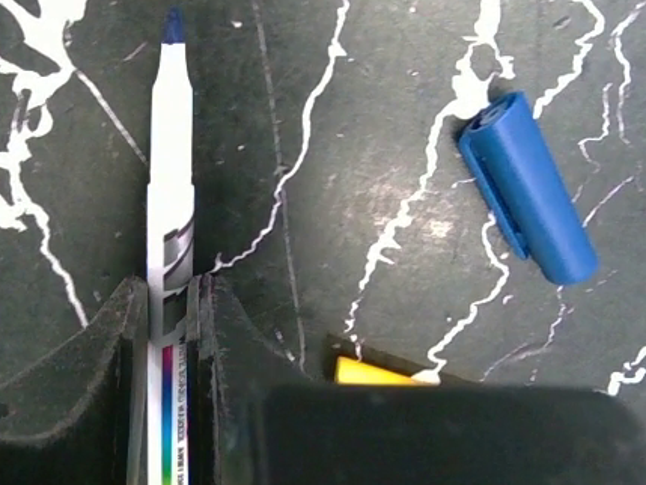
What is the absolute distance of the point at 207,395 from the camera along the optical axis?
8.4 centimetres

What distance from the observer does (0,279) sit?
14.6cm

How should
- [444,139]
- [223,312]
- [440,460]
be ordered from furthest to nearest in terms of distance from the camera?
[444,139], [223,312], [440,460]

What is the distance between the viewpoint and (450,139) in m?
0.142

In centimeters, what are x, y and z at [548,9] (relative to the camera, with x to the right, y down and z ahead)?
(4.3, -4.5, 13.3)

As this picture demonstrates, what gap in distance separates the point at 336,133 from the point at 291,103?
12mm

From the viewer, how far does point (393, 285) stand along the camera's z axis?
0.507 feet

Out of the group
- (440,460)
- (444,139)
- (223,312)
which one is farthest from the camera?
(444,139)

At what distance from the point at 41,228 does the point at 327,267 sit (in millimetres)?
66

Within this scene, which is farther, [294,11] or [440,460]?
[294,11]

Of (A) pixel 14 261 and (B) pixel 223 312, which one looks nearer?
(B) pixel 223 312

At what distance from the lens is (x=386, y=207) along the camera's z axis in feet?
0.482

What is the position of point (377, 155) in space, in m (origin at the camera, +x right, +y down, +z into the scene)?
(0.011, -0.018, 0.142)

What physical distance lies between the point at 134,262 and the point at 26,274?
2.7 cm

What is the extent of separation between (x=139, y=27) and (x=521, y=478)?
11.8 cm

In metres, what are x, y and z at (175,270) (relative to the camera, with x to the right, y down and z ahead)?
(-0.032, 0.006, 0.138)

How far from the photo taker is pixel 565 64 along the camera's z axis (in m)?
0.138

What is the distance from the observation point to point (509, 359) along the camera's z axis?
164 mm

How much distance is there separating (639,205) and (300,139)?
7.3 cm

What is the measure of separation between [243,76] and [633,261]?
0.310ft

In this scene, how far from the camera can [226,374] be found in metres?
0.088

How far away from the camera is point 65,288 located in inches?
5.85

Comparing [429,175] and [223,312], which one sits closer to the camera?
[223,312]
